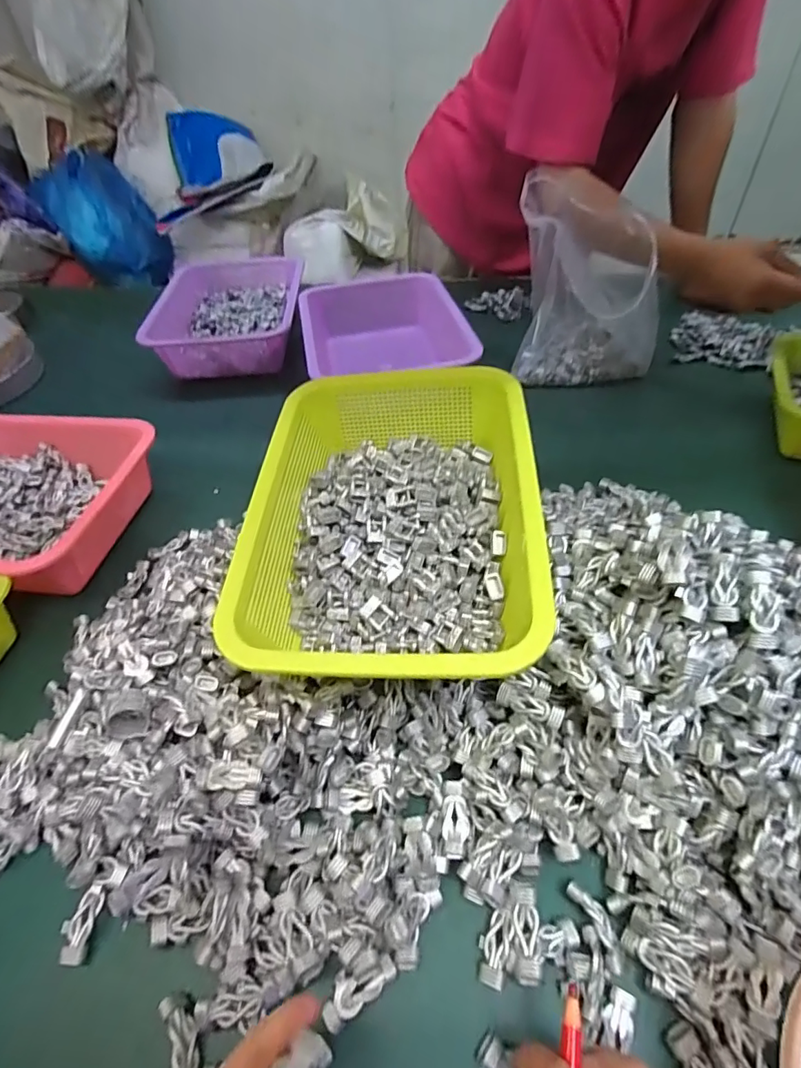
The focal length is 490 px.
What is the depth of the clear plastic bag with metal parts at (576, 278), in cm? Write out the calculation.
Endpoints: (544, 170), (533, 386)
Actual size ≈ 28.9 cm
Apparent size = √((544 − 533)² + (386 − 170)²) = 216 px
Depth = focal length × actual size ÷ apparent size = 490 × 28.9 ÷ 216 = 65.6 cm
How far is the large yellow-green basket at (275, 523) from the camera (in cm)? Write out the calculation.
Endpoints: (218, 600), (555, 600)
Actual size ≈ 24.4 cm
Apparent size = 555 − 218 = 337 px
Depth = focal length × actual size ÷ apparent size = 490 × 24.4 ÷ 337 = 35.5 cm
